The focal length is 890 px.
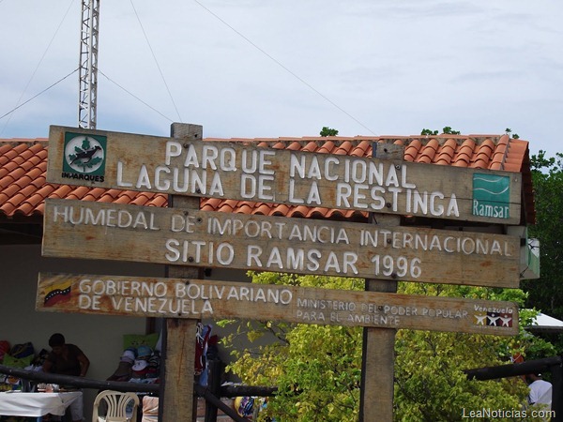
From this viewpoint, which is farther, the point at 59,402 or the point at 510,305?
the point at 59,402

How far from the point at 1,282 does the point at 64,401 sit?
8.84 ft

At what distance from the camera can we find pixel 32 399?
32.8 feet

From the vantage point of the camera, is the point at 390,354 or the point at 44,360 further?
the point at 44,360

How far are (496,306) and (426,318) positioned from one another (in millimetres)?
539

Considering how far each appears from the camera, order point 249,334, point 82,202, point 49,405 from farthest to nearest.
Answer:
point 49,405 → point 249,334 → point 82,202

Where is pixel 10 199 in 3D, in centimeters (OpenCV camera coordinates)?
(-327, -14, 1073)

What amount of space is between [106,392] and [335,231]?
4993 mm

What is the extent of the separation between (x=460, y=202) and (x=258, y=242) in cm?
149

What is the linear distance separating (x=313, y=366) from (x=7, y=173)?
651 centimetres

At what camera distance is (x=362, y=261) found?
597 centimetres

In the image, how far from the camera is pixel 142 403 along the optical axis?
10.8 meters

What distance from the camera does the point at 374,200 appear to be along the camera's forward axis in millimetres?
6070

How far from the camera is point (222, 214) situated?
5.82 metres

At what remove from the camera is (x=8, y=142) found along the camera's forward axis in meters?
12.6

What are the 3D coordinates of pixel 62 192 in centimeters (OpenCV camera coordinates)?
(-270, -23, 1092)

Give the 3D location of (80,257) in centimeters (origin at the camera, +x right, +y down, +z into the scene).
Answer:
(-127, 29, 561)

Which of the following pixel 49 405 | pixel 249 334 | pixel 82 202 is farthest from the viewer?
pixel 49 405

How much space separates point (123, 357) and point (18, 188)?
2.53m

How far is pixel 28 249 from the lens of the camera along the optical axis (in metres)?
12.2

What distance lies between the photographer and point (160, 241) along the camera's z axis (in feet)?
18.7

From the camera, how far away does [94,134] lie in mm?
5688

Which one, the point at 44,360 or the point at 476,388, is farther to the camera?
the point at 44,360
